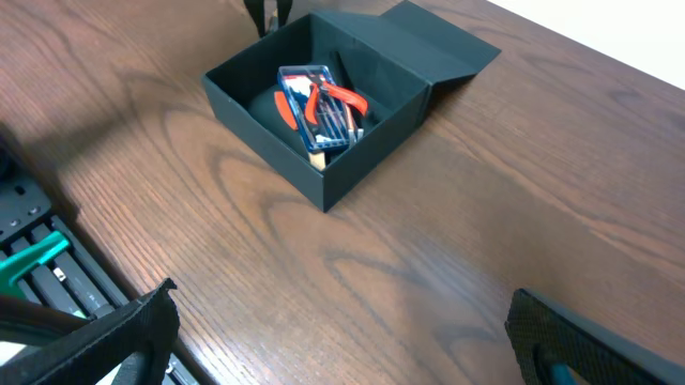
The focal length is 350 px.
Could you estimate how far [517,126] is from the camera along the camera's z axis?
482mm

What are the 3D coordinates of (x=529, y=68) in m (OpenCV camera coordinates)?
(0.302, -0.194, 0.549)

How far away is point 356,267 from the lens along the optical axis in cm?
36.8

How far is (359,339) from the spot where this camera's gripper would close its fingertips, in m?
0.260

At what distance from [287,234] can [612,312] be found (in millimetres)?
350

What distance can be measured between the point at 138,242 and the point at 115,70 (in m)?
0.288

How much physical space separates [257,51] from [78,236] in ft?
0.962

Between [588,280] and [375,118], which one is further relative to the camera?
[375,118]

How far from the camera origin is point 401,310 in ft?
1.139

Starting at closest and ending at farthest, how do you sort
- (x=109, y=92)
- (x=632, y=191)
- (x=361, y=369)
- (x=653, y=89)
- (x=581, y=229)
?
(x=361, y=369) < (x=581, y=229) < (x=632, y=191) < (x=109, y=92) < (x=653, y=89)

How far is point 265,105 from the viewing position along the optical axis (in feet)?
1.560

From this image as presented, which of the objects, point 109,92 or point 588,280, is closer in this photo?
point 588,280

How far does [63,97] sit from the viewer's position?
469 mm

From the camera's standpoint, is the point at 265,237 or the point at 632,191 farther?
the point at 632,191

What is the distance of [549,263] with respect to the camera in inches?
14.95

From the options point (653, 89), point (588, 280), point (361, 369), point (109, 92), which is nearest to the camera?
point (361, 369)

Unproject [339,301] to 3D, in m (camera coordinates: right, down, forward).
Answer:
(0.001, 0.111, 0.349)

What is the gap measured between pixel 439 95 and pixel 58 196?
1.649 ft

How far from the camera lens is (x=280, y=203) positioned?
15.82 inches

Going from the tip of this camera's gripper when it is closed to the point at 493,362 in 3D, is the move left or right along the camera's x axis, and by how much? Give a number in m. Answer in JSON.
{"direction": "right", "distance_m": 0.147}

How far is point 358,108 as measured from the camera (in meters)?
0.420

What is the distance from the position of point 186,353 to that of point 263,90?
1.108 feet

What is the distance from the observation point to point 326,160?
421mm

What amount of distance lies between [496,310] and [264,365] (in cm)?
23.3

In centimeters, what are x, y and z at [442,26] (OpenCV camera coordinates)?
(17.7, -28.3, 59.3)

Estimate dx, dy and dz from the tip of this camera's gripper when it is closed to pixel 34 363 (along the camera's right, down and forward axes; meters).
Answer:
(-0.052, -0.006, -0.036)

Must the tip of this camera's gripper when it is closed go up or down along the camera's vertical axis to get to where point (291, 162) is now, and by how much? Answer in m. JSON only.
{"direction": "up", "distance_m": 0.065}
